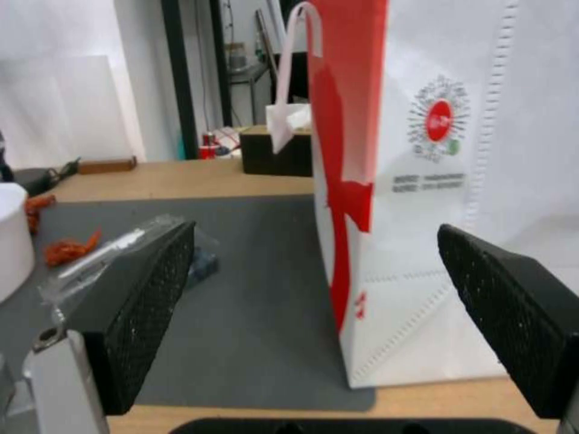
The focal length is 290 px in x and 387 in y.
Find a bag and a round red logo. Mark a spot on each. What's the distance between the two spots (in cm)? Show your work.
Bag: at (445, 101), depth ≈ 19.7 cm
Round red logo: at (439, 118), depth ≈ 20.0 cm
Offset across the image ≈ 0.8 cm
Depth offset = 20.0 − 19.7 = 0.3 cm
Total distance = √(offset across the image² + depth offset²) = √(0.8² + 0.3²) = 0.9 cm
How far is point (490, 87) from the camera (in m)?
0.20
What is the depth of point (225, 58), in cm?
140.1
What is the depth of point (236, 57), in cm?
183.4
